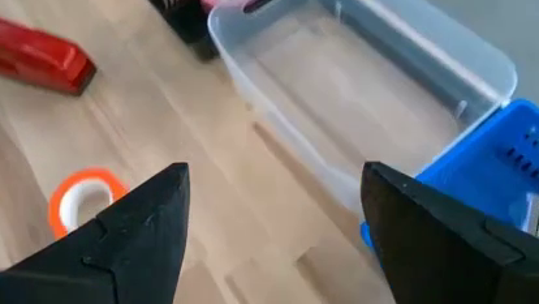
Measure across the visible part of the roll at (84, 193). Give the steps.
True size ≈ 5.9 cm
Opposite edges: (48, 219), (112, 175)
Apparent size = sqrt((112 - 48)^2 + (219 - 175)^2) = 78 px
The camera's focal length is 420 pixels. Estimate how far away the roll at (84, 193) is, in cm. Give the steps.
Depth = focal length * true size / apparent size = 420 * 5.9 / 78 = 31.8 cm
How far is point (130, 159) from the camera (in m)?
0.372
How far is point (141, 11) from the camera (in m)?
0.465
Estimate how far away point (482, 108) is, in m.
0.328
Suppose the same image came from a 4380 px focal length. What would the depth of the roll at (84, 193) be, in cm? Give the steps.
Depth = focal length * true size / apparent size = 4380 * 5.9 / 78 = 331.3 cm
